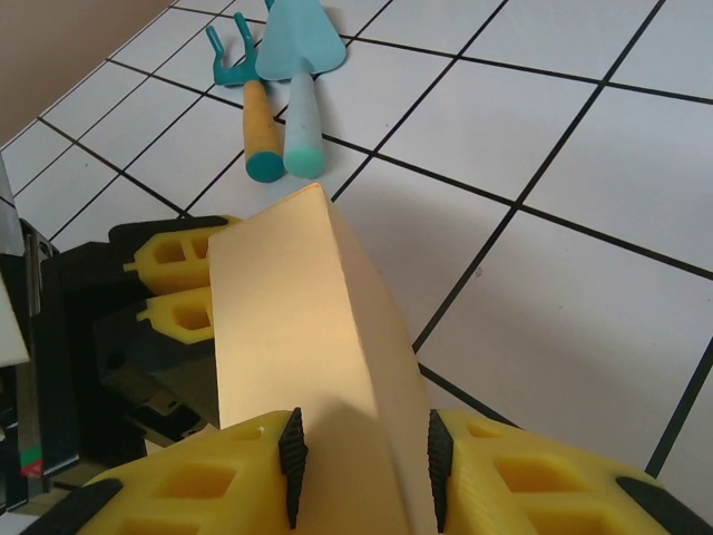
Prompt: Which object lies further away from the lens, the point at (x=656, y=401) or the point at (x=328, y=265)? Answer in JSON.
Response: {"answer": "point at (x=656, y=401)"}

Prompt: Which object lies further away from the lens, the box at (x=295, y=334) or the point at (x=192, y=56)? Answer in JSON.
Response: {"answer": "point at (x=192, y=56)"}

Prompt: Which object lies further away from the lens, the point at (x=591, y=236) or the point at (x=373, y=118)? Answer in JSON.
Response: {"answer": "point at (x=373, y=118)"}

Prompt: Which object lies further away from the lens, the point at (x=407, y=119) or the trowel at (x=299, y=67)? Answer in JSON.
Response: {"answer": "trowel at (x=299, y=67)"}

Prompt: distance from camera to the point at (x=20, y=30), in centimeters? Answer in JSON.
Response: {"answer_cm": 48.1}

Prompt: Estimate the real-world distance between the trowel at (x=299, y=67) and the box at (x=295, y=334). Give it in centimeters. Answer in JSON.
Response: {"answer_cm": 29.3}

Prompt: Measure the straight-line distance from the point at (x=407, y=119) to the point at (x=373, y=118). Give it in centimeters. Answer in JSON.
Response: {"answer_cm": 2.5}

